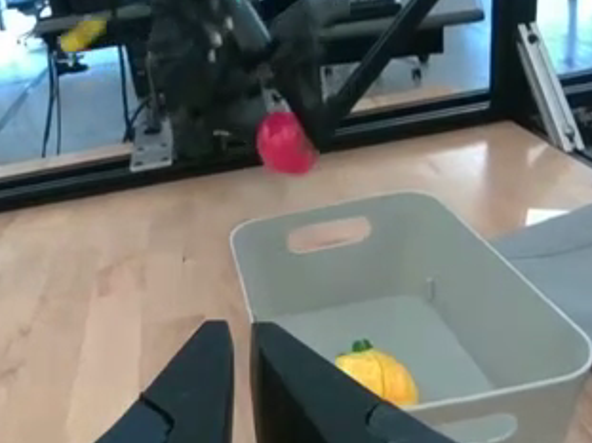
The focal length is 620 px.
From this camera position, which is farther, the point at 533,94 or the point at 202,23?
the point at 533,94

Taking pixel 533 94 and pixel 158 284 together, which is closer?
pixel 158 284

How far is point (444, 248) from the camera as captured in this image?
41.6cm

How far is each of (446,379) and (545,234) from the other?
0.566ft

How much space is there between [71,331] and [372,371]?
25.1 cm

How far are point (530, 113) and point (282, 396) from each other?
27.98 inches

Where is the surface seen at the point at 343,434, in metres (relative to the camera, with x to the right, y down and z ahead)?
(0.005, 0.023, 0.068)

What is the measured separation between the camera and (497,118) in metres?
0.753

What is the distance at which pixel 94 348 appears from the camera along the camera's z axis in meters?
0.441

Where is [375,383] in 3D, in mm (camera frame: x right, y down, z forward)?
(40, 85, 330)

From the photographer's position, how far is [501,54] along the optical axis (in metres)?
0.738

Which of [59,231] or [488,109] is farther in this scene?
[488,109]

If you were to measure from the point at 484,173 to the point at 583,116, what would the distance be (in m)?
0.213

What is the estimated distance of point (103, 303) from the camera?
49.3 cm

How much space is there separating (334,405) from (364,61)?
0.675m

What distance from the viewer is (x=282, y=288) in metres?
0.442

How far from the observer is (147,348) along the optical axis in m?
0.436

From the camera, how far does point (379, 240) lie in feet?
1.461

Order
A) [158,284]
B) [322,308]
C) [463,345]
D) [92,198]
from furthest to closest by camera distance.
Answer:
[92,198] > [158,284] > [322,308] > [463,345]

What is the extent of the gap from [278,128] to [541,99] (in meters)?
0.330

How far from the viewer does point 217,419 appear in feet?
0.227

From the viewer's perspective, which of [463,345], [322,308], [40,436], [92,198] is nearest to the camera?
[40,436]

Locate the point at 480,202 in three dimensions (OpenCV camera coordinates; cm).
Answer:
(15.9, -1.6, 58.3)
